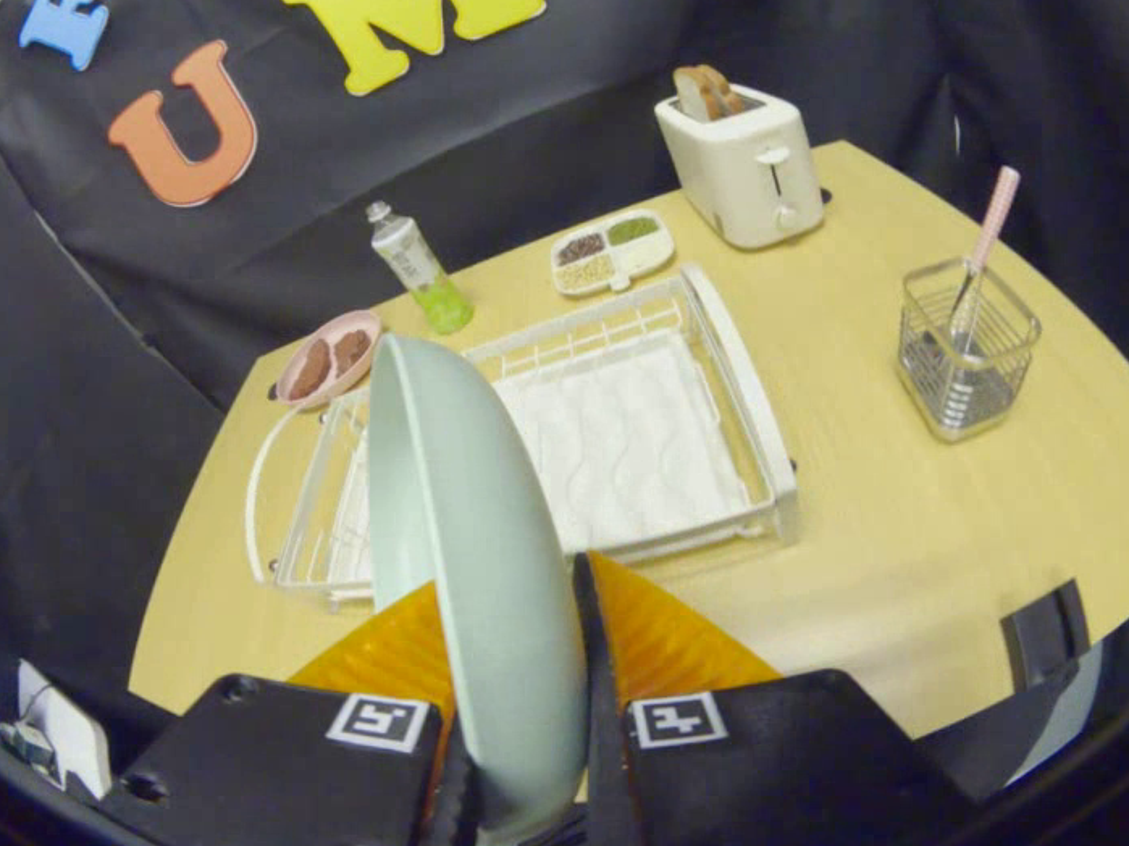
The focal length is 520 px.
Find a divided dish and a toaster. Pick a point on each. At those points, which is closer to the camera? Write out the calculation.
Divided dish: pixel (611, 251), depth: about 69.5 cm
Toaster: pixel (743, 167), depth: about 49.0 cm
Comparison: 49.0 < 69.5
Answer: toaster
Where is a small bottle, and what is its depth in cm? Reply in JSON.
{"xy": [419, 267], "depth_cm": 65.1}
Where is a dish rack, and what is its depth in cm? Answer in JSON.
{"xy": [606, 433], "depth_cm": 43.6}
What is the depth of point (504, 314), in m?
0.705
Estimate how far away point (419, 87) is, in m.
0.712
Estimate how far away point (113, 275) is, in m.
0.827
